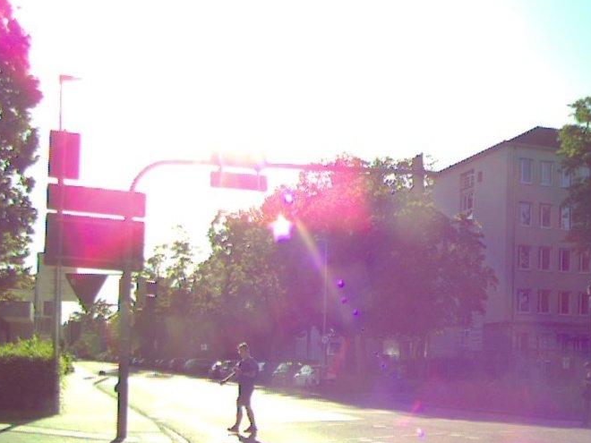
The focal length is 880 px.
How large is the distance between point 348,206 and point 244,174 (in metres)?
42.0

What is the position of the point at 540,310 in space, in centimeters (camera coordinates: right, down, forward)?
(1883, 658, 6623)

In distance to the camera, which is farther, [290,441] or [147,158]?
[147,158]

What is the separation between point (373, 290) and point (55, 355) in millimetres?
27157

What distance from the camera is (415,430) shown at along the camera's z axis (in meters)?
16.5

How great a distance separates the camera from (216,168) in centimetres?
1870

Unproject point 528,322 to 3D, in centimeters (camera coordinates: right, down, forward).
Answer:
(1790, 737, 6610)

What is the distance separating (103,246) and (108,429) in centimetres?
349

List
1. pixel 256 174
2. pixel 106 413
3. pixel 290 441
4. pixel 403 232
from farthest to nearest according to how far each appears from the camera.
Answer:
pixel 403 232, pixel 106 413, pixel 256 174, pixel 290 441

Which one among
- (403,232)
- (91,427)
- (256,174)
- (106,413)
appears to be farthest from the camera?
(403,232)

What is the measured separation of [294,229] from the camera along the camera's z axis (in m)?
66.1

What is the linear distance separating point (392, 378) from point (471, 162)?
93.7ft

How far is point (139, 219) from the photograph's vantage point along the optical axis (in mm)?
18268

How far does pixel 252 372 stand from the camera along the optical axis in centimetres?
1960

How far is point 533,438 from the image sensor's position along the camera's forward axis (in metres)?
14.8

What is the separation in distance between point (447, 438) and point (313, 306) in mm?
53833

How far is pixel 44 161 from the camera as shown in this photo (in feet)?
58.6

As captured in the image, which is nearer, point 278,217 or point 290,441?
point 290,441

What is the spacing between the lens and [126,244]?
17929mm

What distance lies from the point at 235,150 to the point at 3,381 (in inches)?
358

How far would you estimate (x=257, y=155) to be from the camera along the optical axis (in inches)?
741

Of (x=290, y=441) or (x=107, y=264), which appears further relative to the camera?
(x=107, y=264)

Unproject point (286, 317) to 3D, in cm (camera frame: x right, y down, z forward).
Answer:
(-75, 819, 7796)
